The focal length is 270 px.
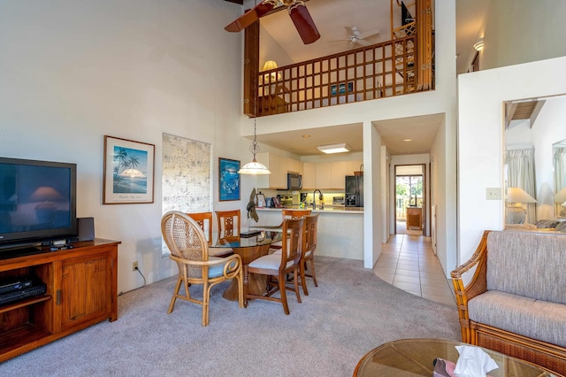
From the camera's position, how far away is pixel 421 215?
27.7 ft

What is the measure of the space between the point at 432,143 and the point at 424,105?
2.42 metres

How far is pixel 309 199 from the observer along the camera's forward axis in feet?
25.8

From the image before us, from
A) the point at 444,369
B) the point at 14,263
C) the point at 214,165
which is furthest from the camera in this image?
the point at 214,165

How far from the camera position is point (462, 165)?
2.63 m

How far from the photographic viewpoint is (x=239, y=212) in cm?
392

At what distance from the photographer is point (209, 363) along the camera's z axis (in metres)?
1.82

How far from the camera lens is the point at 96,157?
2.89 m

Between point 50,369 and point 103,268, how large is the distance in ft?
2.48

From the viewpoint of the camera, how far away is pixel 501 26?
4.08m

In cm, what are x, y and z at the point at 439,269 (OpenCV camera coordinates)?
(244, 126, 412)

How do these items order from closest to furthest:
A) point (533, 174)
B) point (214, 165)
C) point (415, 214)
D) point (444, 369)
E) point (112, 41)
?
point (444, 369) → point (533, 174) → point (112, 41) → point (214, 165) → point (415, 214)

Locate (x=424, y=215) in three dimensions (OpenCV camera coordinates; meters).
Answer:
(4.11, 0.78, 7.68)

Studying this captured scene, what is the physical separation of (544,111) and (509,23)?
2.32 m

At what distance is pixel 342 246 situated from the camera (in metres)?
4.82

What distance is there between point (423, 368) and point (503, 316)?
2.91 feet

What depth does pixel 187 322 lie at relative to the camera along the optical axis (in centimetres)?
241

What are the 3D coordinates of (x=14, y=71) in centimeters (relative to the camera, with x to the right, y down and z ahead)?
(-233, -102, 230)

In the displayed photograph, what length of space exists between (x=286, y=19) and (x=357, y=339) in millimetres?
5670

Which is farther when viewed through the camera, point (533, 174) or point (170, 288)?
point (170, 288)

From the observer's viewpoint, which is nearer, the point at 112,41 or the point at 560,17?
the point at 560,17

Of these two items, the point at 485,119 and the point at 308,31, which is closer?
the point at 485,119

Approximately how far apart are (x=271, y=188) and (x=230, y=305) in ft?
10.7
